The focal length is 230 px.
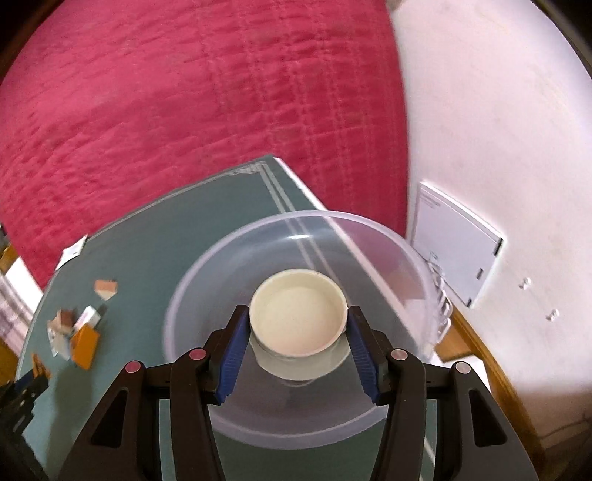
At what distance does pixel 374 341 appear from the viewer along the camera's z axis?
8.5 centimetres

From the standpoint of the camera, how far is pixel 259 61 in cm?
43.8

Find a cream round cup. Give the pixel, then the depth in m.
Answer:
(298,311), 0.118 m

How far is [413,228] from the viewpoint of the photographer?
2.931 ft

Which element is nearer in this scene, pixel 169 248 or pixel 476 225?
pixel 169 248

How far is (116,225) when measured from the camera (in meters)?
0.488

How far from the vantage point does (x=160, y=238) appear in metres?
0.361

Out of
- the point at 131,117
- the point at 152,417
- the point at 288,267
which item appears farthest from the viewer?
the point at 131,117

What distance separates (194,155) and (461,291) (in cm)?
99.4

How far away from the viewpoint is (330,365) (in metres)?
0.112

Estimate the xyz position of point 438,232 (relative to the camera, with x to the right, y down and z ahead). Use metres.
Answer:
(0.534, -0.068, 0.740)

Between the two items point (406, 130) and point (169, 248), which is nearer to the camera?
point (169, 248)

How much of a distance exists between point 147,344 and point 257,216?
234 mm

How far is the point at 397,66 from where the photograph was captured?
20.32 inches

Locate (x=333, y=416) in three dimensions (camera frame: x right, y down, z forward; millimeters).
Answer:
(25, 110, 122)

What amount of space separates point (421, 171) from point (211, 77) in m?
0.757

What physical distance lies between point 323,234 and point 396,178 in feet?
2.172

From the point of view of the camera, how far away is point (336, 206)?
0.753 metres

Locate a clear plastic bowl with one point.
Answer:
(370,241)
